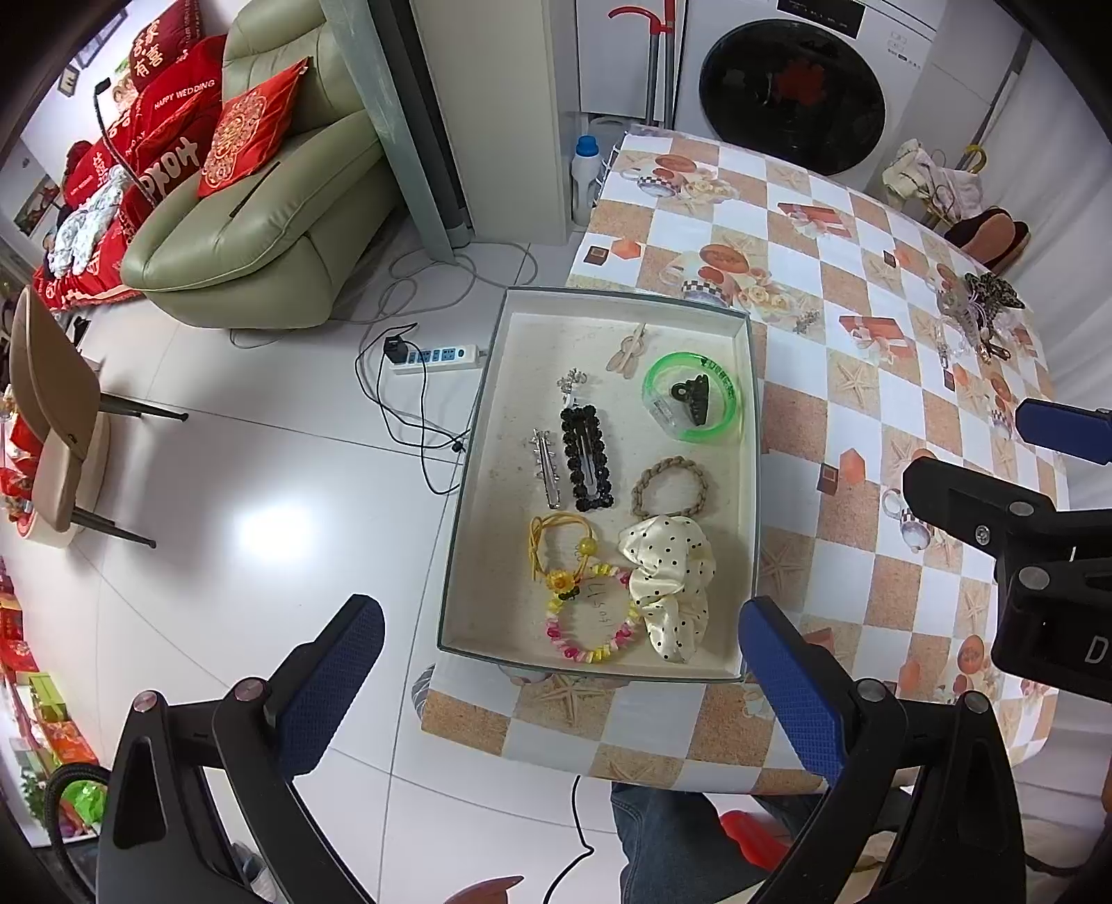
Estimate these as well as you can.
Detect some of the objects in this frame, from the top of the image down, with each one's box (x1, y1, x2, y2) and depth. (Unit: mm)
- shallow white box: [438, 289, 759, 681], 297 mm
- white power strip: [390, 344, 480, 373], 980 mm
- green plastic bracelet: [642, 352, 741, 443], 333 mm
- small black claw clip: [671, 373, 709, 426], 318 mm
- black beaded hair clip: [561, 405, 614, 512], 315 mm
- silver hair clip: [532, 429, 561, 510], 321 mm
- yellow hair tie: [529, 512, 598, 596], 284 mm
- polka dot scrunchie: [619, 515, 716, 662], 241 mm
- colorful beaded bracelet: [546, 563, 641, 663], 282 mm

